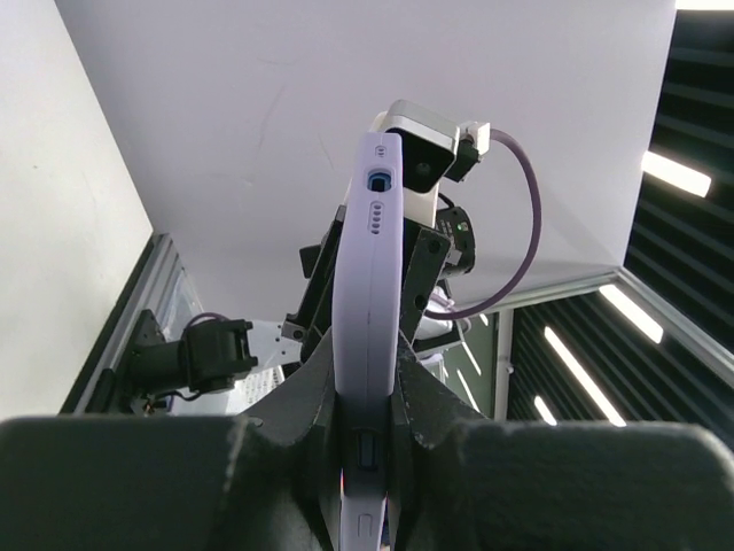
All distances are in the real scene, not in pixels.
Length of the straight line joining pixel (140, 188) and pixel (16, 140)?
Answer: 36.8cm
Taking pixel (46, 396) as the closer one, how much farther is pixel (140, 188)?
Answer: 37.4cm
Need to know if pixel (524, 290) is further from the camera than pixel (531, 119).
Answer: Yes
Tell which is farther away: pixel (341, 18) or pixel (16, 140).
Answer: Pixel (341, 18)
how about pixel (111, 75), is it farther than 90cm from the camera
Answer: No
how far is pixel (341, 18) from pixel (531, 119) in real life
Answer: 35.4cm
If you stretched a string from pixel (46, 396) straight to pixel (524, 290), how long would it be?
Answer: 84.2cm
